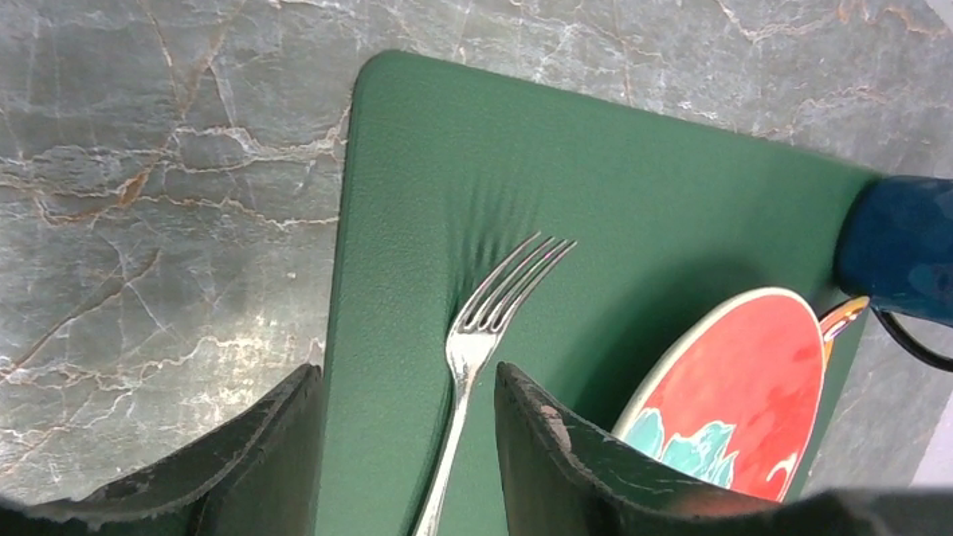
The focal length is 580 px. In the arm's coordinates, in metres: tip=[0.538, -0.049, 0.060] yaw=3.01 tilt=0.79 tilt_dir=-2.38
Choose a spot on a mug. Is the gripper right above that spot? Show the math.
Mug: at (905, 246)
Where the gripper would land: (332, 328)
Gap right in the image ≈ 0.354 m
Gap up in the image ≈ -0.008 m (as if seen from straight overhead; perspective puts the point's pixel above the landing spot)
Image right, in the arm's axes = (cos(yaw), sin(yaw)) = (cos(3.01), sin(3.01)) = (-0.991, 0.131)
Image up, in the arm's axes = (-sin(yaw), cos(yaw)) = (-0.131, -0.991)
Move = gap right × image right + gap up × image up = 0.354 × (-0.991, 0.131) + (-0.008) × (-0.131, -0.991) = (-0.350, 0.054) m
New position = tip + move = (0.538, -0.049) + (-0.350, 0.054) = (0.188, 0.005) m
Distance to move = √((-0.350)² + 0.054²) = 0.354 m
Lined up (within 0.02 m)? 0.354 ≥ 0.02, so no
